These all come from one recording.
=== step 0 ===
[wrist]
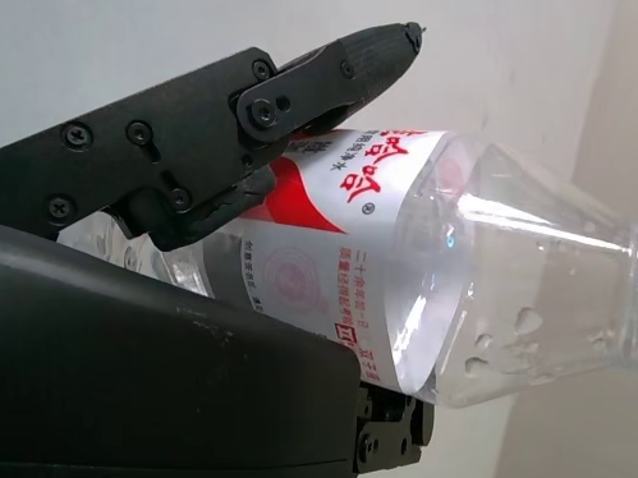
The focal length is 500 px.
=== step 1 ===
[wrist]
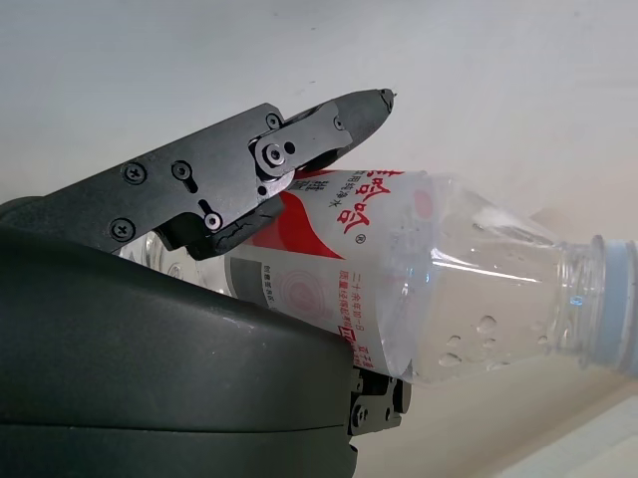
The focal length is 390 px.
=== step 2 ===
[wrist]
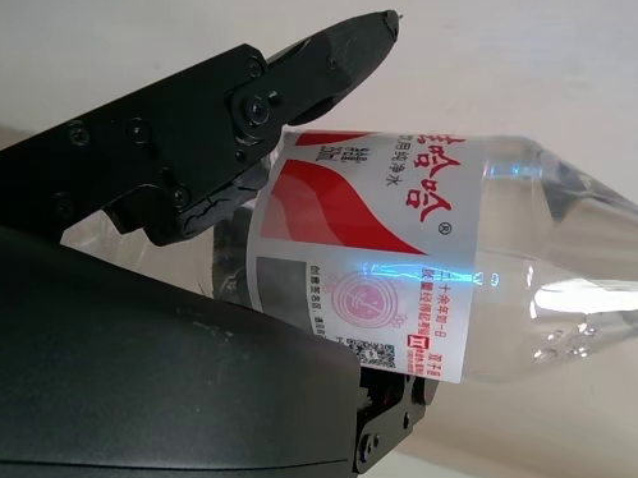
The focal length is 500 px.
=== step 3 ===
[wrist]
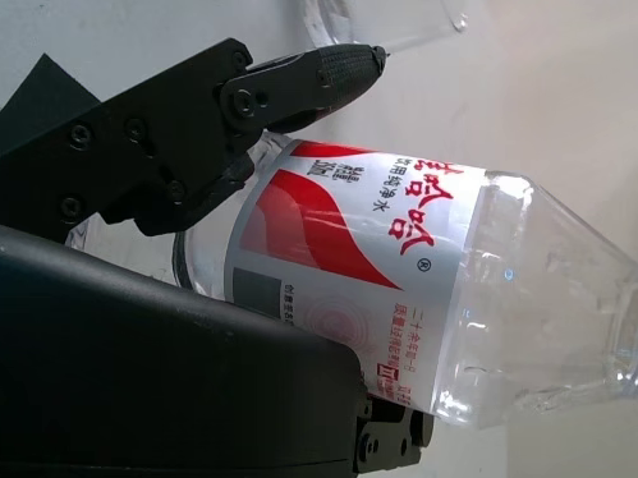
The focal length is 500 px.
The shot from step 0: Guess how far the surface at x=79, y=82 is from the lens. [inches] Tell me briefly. 6.5 in or so.
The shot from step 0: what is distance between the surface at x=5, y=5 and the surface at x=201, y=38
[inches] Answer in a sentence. My estimate is 2.6 in.
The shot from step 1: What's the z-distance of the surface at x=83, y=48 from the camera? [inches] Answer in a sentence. I'd say 7.0 in.
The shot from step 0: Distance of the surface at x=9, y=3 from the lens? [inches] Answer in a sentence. The depth is 5.8 in.
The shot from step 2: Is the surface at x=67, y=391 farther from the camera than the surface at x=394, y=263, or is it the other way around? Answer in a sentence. The surface at x=394, y=263 is further away.
